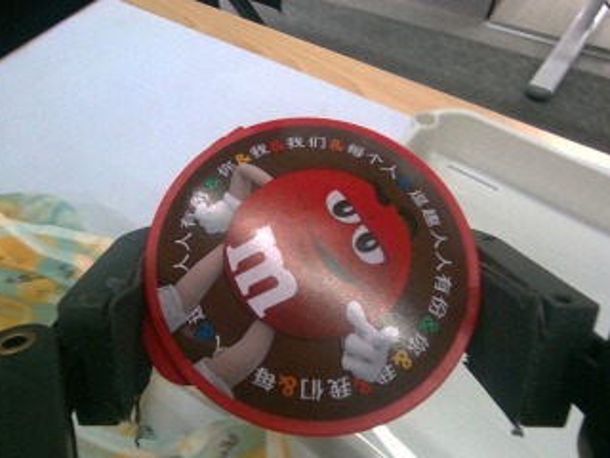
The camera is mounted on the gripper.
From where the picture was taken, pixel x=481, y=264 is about 9 centimeters away.
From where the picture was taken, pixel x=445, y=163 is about 30 centimeters away.
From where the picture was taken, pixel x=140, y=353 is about 8 centimeters away.
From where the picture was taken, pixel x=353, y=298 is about 8 centimeters away.
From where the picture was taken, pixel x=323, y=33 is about 149 centimeters away.
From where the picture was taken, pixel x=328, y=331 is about 8 centimeters away.
